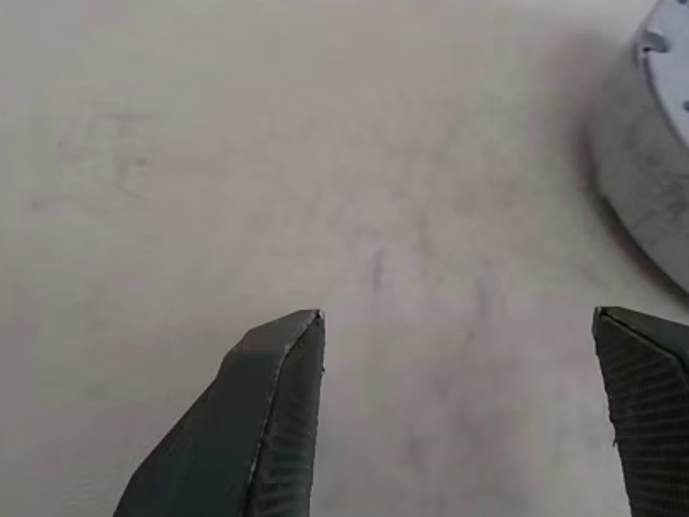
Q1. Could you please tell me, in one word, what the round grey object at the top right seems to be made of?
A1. Metal

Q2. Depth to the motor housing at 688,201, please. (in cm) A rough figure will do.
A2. 12 cm

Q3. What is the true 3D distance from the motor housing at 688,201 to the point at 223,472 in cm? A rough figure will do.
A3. 10 cm

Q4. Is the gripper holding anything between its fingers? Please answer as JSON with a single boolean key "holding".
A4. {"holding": false}

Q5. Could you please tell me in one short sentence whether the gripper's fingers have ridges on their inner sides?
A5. Yes, the inner sides of the fingers are ridged.

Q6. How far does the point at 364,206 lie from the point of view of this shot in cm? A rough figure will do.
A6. 14 cm

